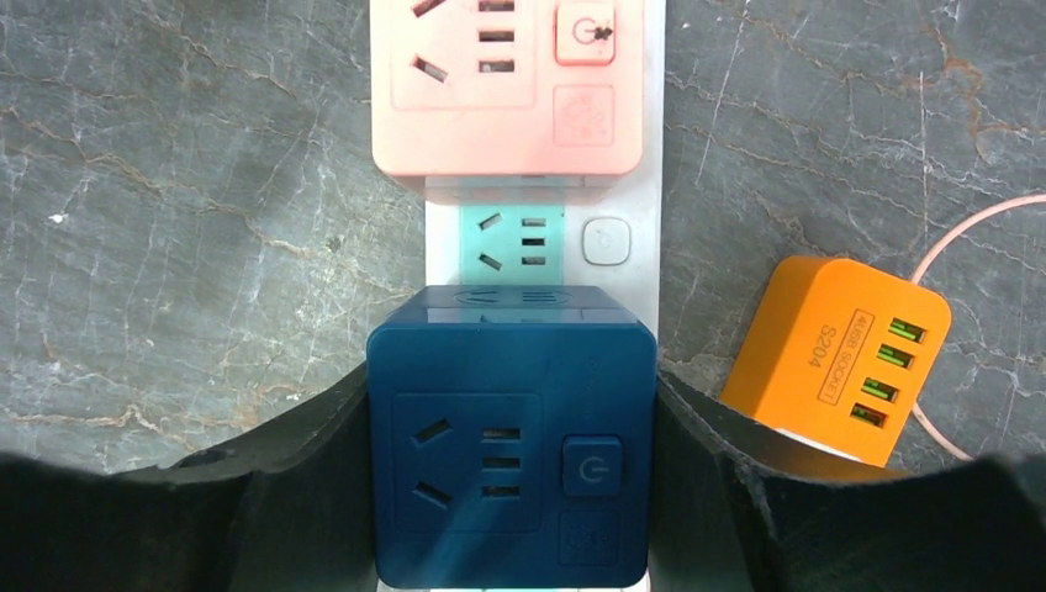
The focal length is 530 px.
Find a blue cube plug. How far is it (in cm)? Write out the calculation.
Position in the image: (513, 369)
Endpoints: (371, 437), (651, 437)
Span in pixels = 651 - 371 = 280 px
Physical span ≈ 5.7 cm
Depth = focal length × physical span / span in pixels = 530 × 5.7 / 280 = 10.8 cm
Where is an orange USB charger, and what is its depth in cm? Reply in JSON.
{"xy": [848, 332], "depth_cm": 17.7}
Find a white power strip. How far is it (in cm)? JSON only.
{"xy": [612, 228], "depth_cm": 17.3}
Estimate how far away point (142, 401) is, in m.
0.21
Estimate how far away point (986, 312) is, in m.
0.21
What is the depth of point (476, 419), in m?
0.11
